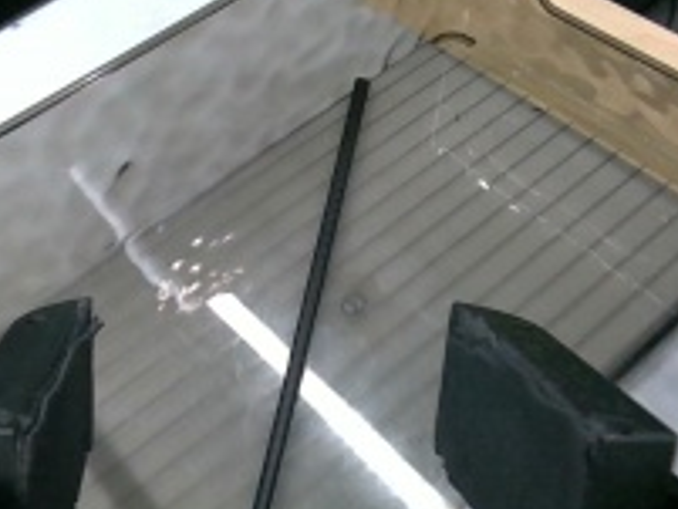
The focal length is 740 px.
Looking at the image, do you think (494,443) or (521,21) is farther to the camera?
(521,21)

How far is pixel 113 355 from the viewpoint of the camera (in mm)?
238

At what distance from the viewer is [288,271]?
0.259 metres

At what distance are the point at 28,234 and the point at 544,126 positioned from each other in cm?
19.6

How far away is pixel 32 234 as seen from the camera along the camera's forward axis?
22.7cm

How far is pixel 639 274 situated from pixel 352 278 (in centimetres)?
9.3

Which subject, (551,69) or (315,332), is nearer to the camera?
(315,332)

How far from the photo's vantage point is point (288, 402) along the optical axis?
0.229 metres

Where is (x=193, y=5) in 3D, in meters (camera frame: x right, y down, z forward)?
(-0.068, -0.115, 0.340)

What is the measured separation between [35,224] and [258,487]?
4.30 inches

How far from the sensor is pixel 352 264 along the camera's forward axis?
0.858 feet

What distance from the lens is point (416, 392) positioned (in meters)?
0.235

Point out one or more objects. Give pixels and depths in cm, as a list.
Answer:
- black chopstick (295,385): 23.3 cm

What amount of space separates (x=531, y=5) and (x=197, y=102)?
13.5 centimetres

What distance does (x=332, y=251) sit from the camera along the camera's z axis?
10.42 inches

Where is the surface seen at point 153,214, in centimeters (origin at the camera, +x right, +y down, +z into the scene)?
(-6.8, -1.5, 26.4)

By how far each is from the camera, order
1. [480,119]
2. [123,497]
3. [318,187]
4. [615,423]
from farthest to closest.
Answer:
[480,119] > [318,187] > [123,497] > [615,423]

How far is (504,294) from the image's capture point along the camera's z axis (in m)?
0.257
